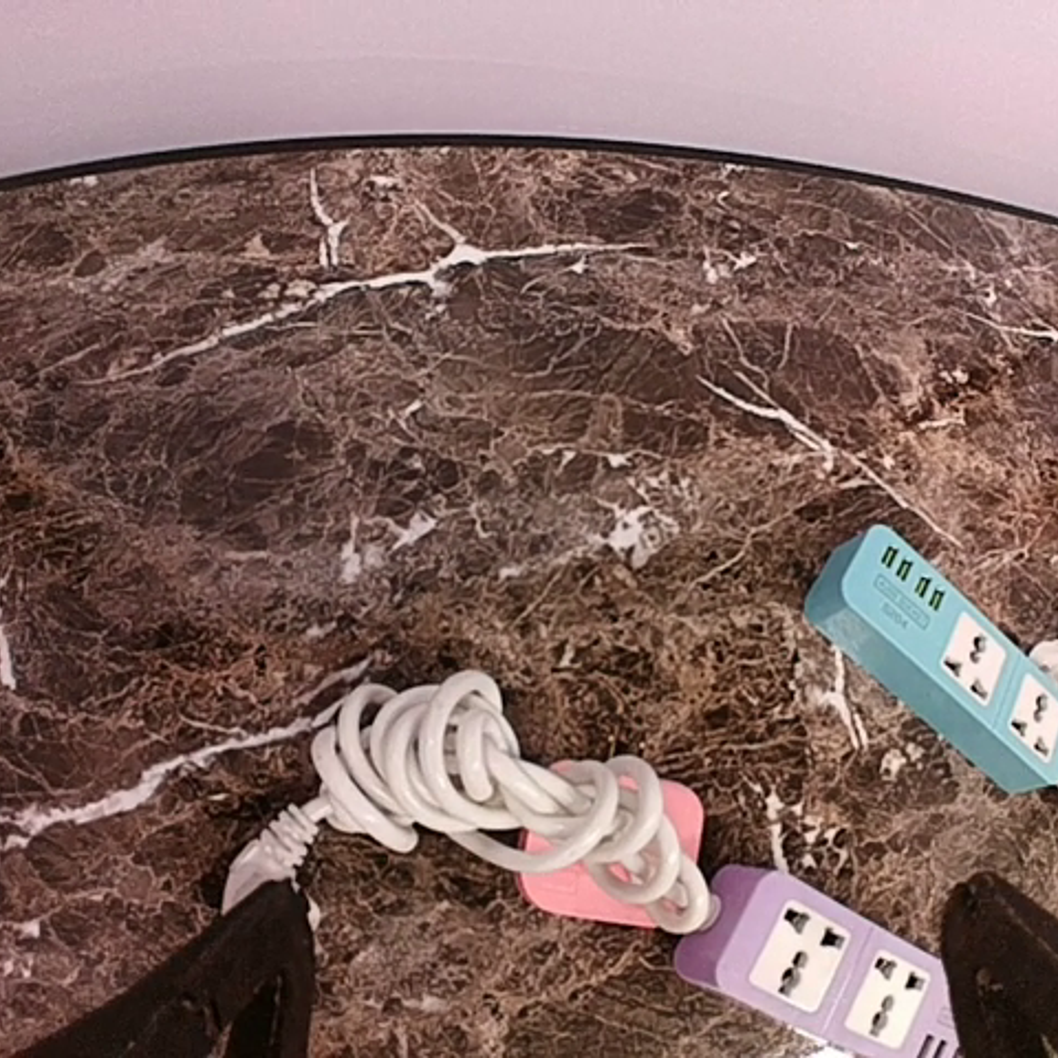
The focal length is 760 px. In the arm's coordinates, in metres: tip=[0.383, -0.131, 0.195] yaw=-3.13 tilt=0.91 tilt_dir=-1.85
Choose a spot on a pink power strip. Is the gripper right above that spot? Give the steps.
Pink power strip: at (569, 893)
Going straight down, the gripper lands at: (465, 886)
Offset right in the picture: about 0.035 m
Offset up in the picture: about -0.001 m
Picture right, in the arm's axes = (cos(yaw), sin(yaw)) = (cos(-3.13), sin(-3.13)) = (-1.000, -0.012)
Picture up, in the arm's axes = (-sin(yaw), cos(yaw)) = (0.012, -1.000)
Move = offset right * picture right + offset up * picture up = 0.035 * (-1.000, -0.012) + (-0.001) * (0.012, -1.000) = (-0.035, 0.001) m
Target = tip + move = (0.383, -0.131) + (-0.035, 0.001) = (0.348, -0.130) m
Length of the move = sqrt((-0.035)^2 + 0.001^2) = 0.035 m
Lined up (within 0.02 m)? 0.035 >= 0.02, so no
